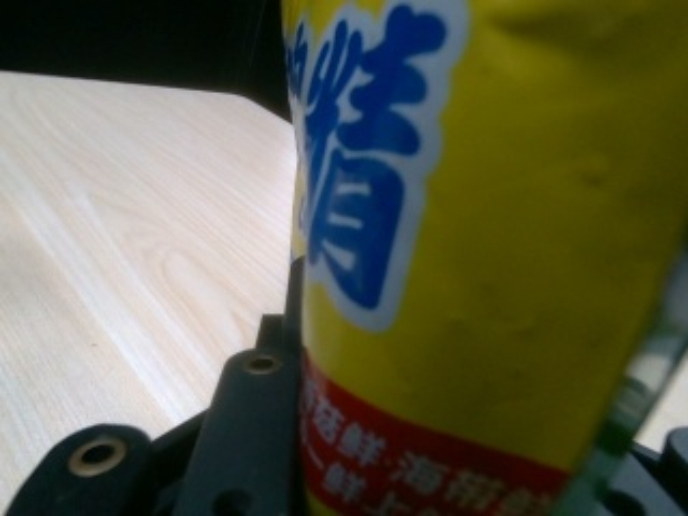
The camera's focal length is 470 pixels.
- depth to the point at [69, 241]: 27.8 centimetres
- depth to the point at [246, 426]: 6.8 centimetres
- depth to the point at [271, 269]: 32.4 centimetres
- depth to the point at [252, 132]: 57.7 centimetres
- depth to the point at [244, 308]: 27.8 centimetres
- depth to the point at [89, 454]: 6.4 centimetres
